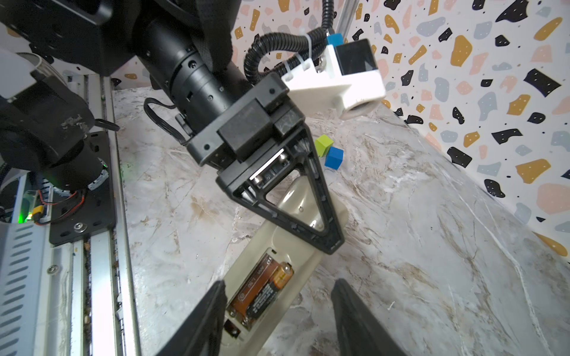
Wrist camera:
tool tip to the battery near (282, 276): 44 mm
tool tip to the green cube near (323, 142): 375 mm
tool tip to the blue cube near (333, 161): 356 mm
